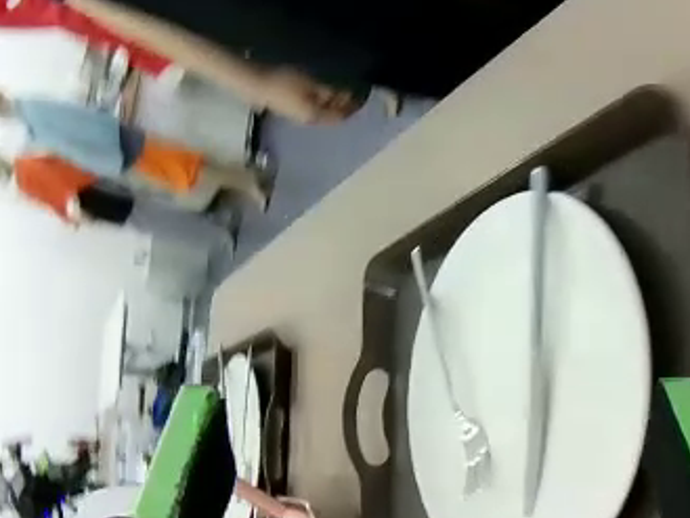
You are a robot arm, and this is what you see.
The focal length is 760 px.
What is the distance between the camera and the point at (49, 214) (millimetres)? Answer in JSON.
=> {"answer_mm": 4982}
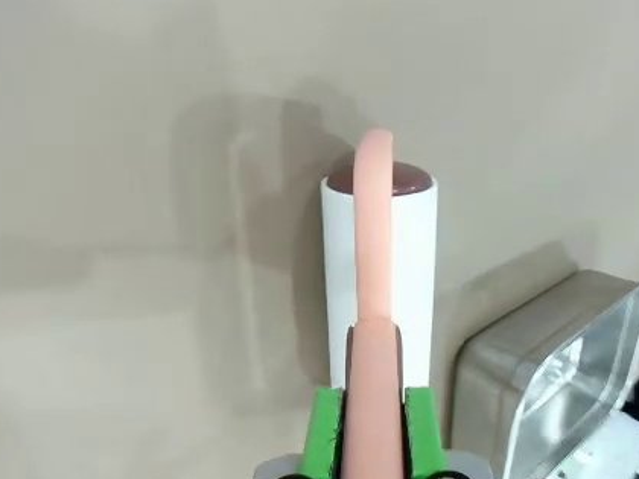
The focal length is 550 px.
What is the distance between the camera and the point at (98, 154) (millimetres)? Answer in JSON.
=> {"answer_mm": 165}
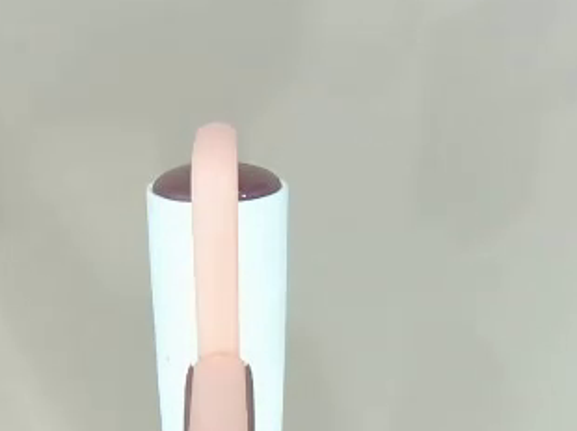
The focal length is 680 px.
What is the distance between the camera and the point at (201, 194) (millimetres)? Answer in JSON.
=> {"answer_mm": 166}
